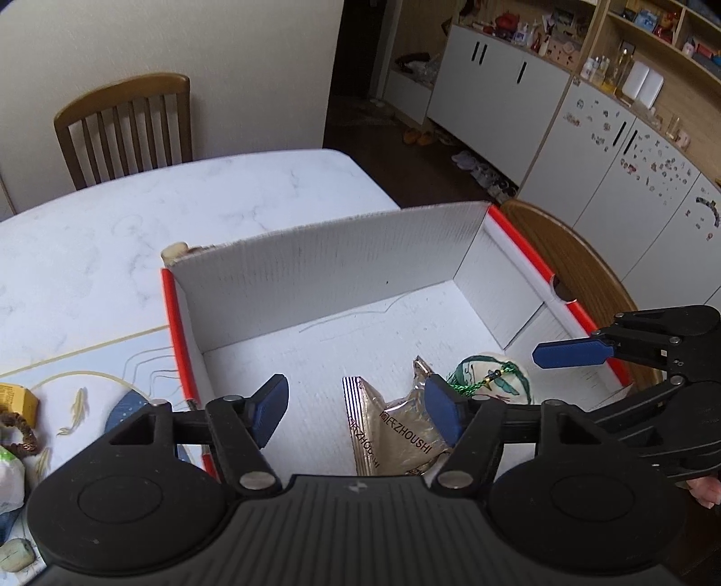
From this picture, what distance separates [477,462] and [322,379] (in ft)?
0.72

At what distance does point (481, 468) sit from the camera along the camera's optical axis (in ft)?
0.21

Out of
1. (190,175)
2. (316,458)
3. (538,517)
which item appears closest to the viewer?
(538,517)

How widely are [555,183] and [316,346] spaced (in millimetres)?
1825

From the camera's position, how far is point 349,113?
244.0 cm

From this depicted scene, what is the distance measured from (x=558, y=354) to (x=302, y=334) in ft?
0.69

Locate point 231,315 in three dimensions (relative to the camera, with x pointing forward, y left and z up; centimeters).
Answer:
(25.2, 9.8, -1.2)

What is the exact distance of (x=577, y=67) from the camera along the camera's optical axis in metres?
1.16

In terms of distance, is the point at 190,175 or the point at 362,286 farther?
the point at 190,175

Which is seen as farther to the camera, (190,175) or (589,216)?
(589,216)

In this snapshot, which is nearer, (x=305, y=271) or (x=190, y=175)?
(x=305, y=271)

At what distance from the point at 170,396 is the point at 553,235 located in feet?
1.82

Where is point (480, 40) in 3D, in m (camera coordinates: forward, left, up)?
(1.560, -0.784, 1.649)

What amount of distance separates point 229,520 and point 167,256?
32.7 centimetres

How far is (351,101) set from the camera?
2583mm

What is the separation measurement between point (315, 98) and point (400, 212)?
1106 mm

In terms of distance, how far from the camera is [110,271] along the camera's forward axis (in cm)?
30.3

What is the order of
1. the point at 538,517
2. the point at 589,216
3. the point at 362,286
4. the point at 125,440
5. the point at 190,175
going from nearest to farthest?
the point at 538,517
the point at 125,440
the point at 362,286
the point at 190,175
the point at 589,216

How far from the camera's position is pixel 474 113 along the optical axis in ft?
6.13

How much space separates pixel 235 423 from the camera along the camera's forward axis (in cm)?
8.3

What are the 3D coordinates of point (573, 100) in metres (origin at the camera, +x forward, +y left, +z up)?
(1.242, -1.117, 1.028)

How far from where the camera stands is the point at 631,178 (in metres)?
1.13

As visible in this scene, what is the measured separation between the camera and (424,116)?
7.561 feet
